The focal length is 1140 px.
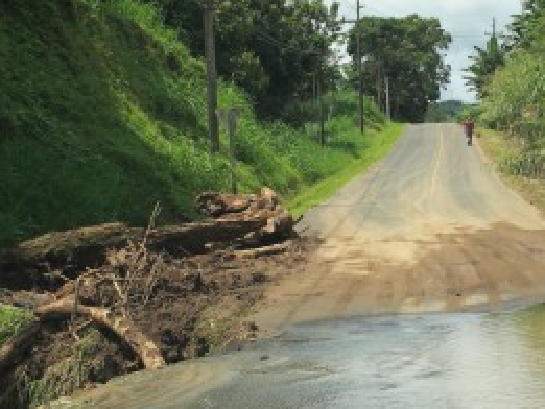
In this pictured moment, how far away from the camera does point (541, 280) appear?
15.5m

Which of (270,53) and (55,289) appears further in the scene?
(270,53)

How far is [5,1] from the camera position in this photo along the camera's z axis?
25.2m

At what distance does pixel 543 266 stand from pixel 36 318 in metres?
7.82

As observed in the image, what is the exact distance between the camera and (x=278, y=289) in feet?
50.6

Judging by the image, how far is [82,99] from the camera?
2482 cm

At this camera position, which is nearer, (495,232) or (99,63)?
(495,232)

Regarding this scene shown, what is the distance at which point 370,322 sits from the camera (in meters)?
13.0

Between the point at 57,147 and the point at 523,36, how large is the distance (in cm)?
3867

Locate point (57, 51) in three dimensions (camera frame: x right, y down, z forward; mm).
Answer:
(-4663, -3336, 26004)

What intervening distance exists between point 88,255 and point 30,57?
34.4 feet

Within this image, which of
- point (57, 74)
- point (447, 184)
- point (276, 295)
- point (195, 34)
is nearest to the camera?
point (276, 295)

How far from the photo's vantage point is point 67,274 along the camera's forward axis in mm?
15120

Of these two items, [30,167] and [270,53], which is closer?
[30,167]

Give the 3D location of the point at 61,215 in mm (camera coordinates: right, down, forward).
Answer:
(-3257, 194, 18291)

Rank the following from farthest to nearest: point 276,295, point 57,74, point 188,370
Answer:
point 57,74, point 276,295, point 188,370

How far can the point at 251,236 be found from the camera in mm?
18858

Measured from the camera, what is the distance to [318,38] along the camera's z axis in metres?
50.4

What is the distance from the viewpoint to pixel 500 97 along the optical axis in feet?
158

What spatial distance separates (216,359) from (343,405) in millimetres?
2779

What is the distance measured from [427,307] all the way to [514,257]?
4.22m

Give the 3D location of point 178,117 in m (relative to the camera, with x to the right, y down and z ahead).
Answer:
(-2.48, -2.30, 31.26)

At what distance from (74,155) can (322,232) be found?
4.74 metres
